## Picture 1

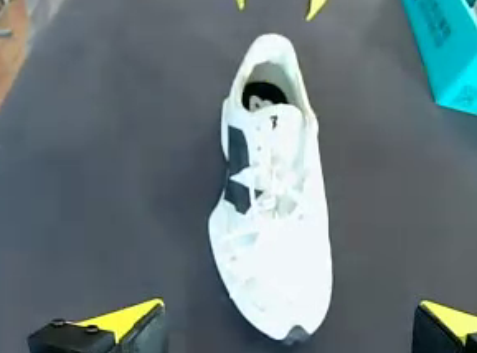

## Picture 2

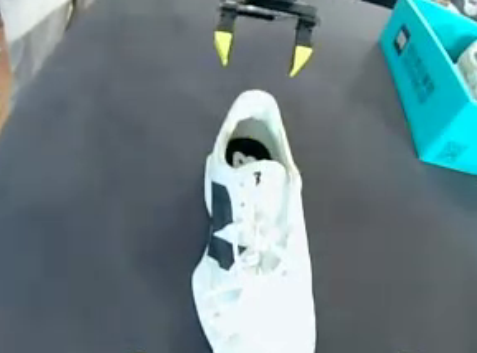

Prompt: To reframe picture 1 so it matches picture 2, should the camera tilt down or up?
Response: Up

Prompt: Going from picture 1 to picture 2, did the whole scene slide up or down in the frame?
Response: Down

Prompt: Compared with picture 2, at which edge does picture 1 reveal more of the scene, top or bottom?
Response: Bottom

